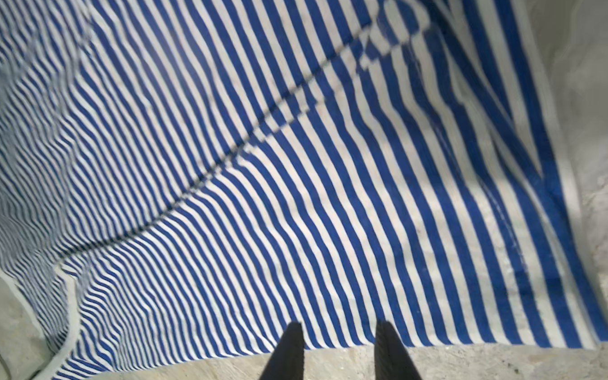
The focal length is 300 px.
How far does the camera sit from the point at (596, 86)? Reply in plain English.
In camera coordinates, the point at (596, 86) has a depth of 8.7 cm.

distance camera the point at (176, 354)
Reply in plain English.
Along the camera's viewing axis, the point at (176, 354) is 27.1 cm out.

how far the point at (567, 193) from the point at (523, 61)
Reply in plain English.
The distance separating the point at (567, 193) and the point at (523, 61) is roughly 4.8 cm.

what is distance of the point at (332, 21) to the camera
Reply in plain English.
The estimated depth of the point at (332, 21) from the camera is 11.9 cm.

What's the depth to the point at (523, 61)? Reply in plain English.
Looking through the camera, the point at (523, 61) is about 9.4 cm away.

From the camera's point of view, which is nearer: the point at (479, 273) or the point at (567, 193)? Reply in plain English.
Of the point at (479, 273) and the point at (567, 193), the camera is closer to the point at (567, 193).

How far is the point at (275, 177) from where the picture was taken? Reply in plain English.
Measured from the camera, the point at (275, 177) is 16.1 cm away.

